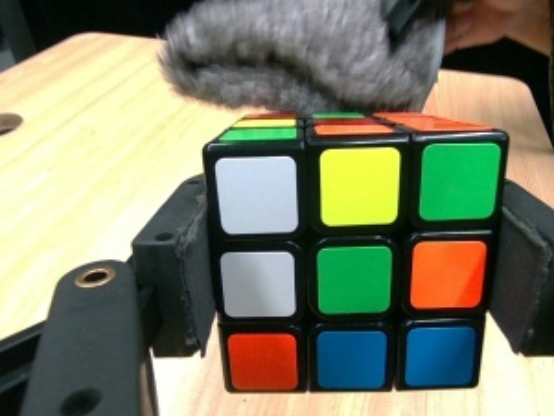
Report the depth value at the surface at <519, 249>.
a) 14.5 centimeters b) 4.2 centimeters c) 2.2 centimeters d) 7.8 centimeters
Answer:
d
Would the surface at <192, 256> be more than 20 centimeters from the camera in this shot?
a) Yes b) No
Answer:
b
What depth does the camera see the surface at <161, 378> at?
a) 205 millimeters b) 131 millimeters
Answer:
a
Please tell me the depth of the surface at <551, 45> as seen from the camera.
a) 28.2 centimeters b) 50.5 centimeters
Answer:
a
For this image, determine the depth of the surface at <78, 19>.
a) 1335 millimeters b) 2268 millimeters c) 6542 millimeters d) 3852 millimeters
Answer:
a
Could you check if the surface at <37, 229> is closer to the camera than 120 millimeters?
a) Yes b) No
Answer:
b
